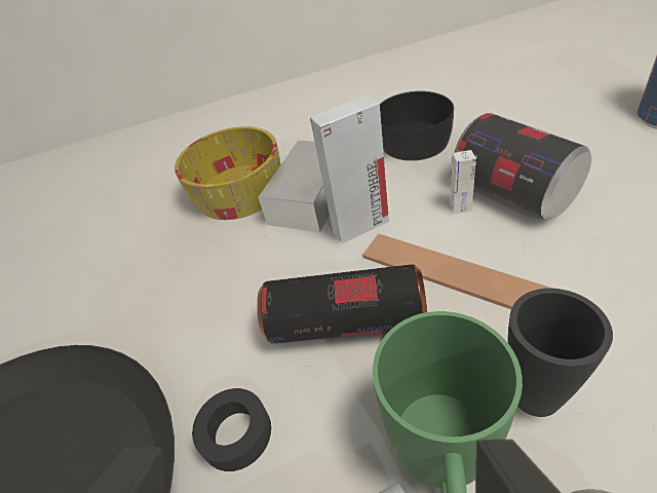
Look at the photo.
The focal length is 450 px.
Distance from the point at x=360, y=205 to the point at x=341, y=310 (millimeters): 133
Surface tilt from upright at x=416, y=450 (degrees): 1
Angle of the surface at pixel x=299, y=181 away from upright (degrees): 90
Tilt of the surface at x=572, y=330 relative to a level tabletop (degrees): 84
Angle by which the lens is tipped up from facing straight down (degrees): 46
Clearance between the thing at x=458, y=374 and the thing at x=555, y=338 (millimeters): 9
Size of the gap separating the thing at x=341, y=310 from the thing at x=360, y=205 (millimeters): 72
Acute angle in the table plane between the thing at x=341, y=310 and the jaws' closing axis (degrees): 1
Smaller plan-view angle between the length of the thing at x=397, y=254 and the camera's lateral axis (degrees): 33
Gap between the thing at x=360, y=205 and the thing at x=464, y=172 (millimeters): 67
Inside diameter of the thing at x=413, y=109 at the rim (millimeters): 92
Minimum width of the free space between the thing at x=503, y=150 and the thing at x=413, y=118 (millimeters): 49
